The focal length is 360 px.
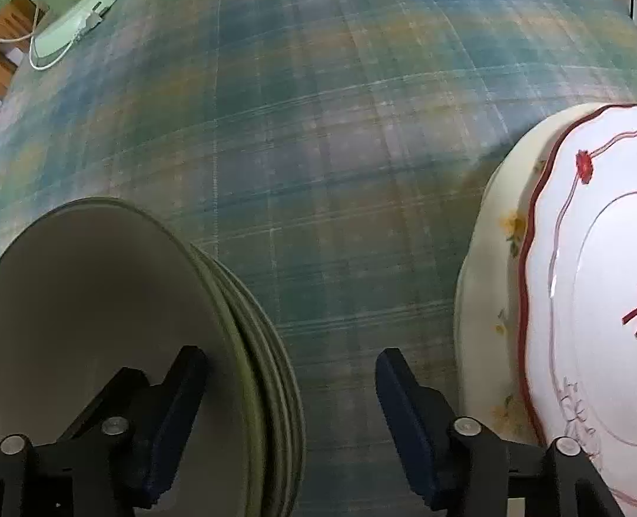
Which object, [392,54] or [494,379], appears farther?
[392,54]

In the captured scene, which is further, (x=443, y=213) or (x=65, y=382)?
(x=443, y=213)

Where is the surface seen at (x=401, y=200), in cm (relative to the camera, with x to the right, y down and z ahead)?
(4.1, -2.8, 17.3)

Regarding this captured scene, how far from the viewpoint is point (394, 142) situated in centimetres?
18.2

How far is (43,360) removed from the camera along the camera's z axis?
0.346ft

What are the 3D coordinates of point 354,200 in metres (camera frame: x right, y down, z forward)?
(0.018, -0.028, 0.177)

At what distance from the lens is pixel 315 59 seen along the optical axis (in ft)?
0.68

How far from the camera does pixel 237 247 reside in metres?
0.18

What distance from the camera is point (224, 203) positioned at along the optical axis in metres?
0.19

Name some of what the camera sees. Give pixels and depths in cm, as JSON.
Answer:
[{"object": "blue-green plaid tablecloth", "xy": [322, 94], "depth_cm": 19.9}]

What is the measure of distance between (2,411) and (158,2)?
0.38m

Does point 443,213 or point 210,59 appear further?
point 210,59

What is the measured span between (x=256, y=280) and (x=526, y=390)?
0.424 ft

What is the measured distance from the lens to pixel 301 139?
0.634 ft

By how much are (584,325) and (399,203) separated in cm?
10.4

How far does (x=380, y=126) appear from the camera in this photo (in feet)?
0.61

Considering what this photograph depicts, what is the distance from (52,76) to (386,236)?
1.297 feet

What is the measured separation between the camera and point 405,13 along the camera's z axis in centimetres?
20.7
